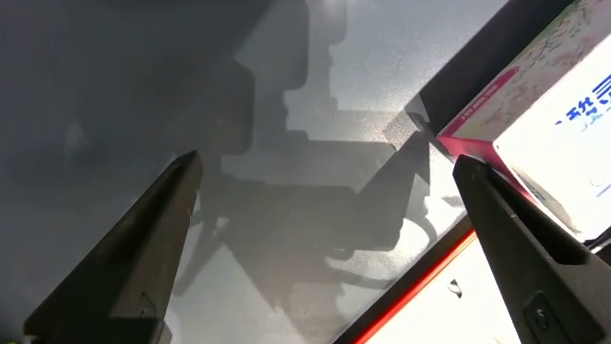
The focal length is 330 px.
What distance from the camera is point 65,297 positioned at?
7.0 centimetres

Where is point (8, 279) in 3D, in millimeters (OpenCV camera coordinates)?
(-169, 61, 184)

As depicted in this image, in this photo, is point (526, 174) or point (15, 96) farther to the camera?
point (15, 96)

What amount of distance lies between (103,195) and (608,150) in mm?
210

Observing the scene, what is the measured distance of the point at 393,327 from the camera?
0.563 feet

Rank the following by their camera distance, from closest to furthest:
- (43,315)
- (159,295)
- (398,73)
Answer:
1. (43,315)
2. (159,295)
3. (398,73)

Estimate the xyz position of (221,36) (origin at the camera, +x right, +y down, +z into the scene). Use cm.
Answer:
(-4.0, -6.4, 15.5)

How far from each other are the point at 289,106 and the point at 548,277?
0.385 ft

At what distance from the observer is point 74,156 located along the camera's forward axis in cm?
17.0

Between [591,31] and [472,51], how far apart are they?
4.7cm

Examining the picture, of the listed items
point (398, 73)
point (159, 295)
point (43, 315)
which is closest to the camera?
point (43, 315)

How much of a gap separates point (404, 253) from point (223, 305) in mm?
99

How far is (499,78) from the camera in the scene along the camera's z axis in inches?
5.58

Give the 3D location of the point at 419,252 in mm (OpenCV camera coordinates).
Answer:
(57, 40, 162)

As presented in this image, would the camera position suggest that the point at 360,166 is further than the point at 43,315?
Yes

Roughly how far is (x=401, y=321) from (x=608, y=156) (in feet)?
0.392

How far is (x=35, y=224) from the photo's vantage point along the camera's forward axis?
0.178 meters

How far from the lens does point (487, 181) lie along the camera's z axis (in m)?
0.107

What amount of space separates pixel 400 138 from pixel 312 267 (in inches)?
3.04

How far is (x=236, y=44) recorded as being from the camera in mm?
155

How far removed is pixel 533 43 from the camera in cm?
14.0

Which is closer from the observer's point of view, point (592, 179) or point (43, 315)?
point (43, 315)

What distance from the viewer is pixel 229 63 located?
157 millimetres
